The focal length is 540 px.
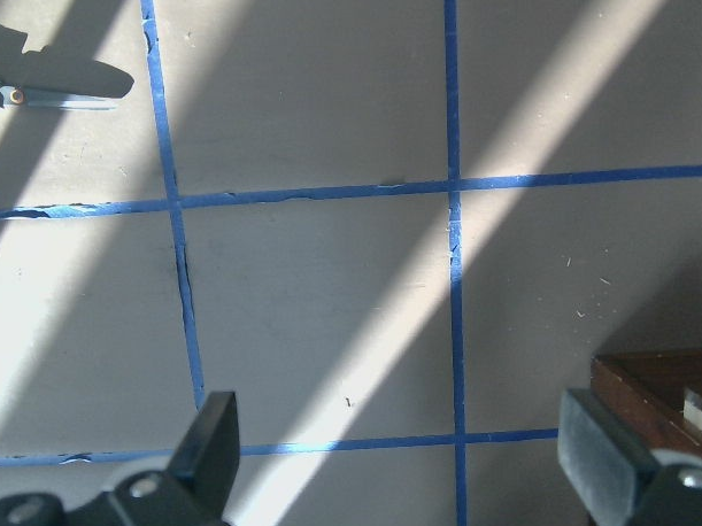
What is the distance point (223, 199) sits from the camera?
45.7cm

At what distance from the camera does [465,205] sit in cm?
45.4

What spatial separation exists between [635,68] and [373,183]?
23.0cm

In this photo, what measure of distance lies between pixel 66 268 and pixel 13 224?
2.22 inches

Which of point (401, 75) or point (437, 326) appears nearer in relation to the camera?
point (401, 75)

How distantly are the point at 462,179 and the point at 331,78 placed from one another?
136mm

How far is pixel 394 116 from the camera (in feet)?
1.44

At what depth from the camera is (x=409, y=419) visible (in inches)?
19.56

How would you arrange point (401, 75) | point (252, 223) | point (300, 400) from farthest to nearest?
point (300, 400) > point (252, 223) > point (401, 75)

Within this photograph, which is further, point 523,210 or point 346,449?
point 346,449

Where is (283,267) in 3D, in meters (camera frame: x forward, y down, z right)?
(0.468, 0.003, -0.059)

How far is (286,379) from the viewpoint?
490mm

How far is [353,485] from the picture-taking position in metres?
0.51

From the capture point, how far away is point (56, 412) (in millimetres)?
501

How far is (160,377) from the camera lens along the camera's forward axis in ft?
1.61

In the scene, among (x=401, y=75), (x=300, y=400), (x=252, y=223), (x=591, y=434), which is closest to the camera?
(x=591, y=434)

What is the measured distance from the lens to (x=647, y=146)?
44.0 centimetres

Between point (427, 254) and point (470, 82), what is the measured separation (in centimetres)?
14.5

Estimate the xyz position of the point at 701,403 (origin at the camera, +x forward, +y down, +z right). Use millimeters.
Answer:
(345, 92, 229)

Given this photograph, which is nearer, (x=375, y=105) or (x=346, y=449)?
(x=375, y=105)

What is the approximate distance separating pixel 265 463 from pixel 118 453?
13.9 cm

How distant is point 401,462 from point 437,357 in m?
0.11

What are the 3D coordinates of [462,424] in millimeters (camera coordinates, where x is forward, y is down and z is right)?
(497, 150, 104)
